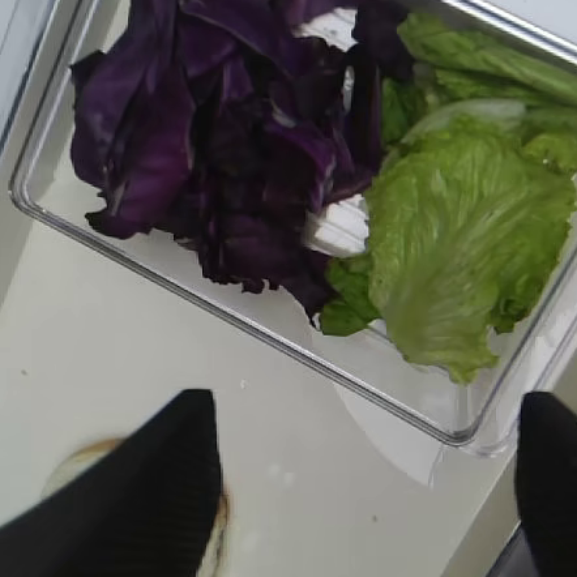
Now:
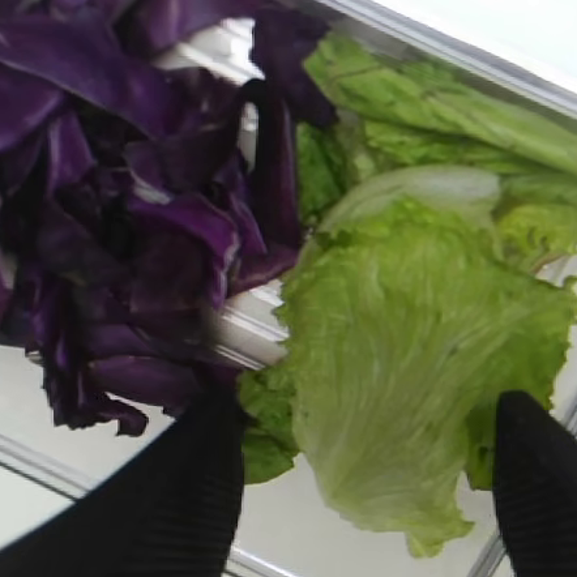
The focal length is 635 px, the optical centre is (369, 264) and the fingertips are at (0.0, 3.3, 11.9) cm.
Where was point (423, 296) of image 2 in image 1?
[471, 182]
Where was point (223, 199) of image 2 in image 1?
[328, 129]
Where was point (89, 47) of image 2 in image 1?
[256, 12]
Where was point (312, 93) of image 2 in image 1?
[397, 55]
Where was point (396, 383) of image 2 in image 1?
[449, 242]
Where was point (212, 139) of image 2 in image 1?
[328, 81]
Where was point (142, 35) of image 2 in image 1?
[280, 16]
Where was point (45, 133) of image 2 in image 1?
[221, 69]
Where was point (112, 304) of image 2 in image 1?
[247, 199]
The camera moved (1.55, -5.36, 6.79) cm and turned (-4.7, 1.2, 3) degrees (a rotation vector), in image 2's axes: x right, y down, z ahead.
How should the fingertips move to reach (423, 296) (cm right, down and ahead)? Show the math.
In image 1: (471, 182)
Lens distortion: small
Corrected for the turn = (471, 182) rotated by (4.7, -1.2, -3) degrees = (453, 124)
Shift in y = 124 - 296 = -172 px
Pixels from centre = 124 - 264 = -140 px
Depth = (focal length * move down - pixels from centre * move ahead) / shift = (635 * (-5.36) - (-140) * 6.79) / (-172) = (-3403.6 - (-950.6)) / (-172) = -2453 / (-172) = 14.3 cm
Right of the camera = (x - centre x) * depth / focal length = (423 - 369) * 14.3 / 635 = 1.2 cm
Down from the camera = (y - centre y) * depth / focal length = (296 - 264) * 14.3 / 635 = 0.7 cm
From the fingertips = (right, down, depth) - fingertips = (1.2, 0.7, 14.3) - (0.0, 3.3, 11.9) = (1.2, -2.6, 2.4) cm
Between the fingers? no
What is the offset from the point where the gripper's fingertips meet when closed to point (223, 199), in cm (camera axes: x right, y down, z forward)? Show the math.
In image 1: (328, 129)
Lens distortion: small
Corrected for the turn = (328, 129) rotated by (4.7, -1.2, -3) degrees = (305, 76)
Shift in y = 76 - 199 = -123 px
Pixels from centre = 76 - 264 = -188 px
Depth = (focal length * move down - pixels from centre * move ahead) / shift = (635 * (-5.36) - (-188) * 6.79) / (-123) = (-3403.6 - (-1276.52)) / (-123) = -2127.08 / (-123) = 17.3 cm
Right of the camera = (x - centre x) * depth / focal length = (223 - 369) * 17.3 / 635 = -4.0 cm
Down from the camera = (y - centre y) * depth / focal length = (199 - 264) * 17.3 / 635 = -1.8 cm
From the fingertips = (right, down, depth) - fingertips = (-4.0, -1.8, 17.3) - (0.0, 3.3, 11.9) = (-4.0, -5.1, 5.4) cm
Between the fingers? no
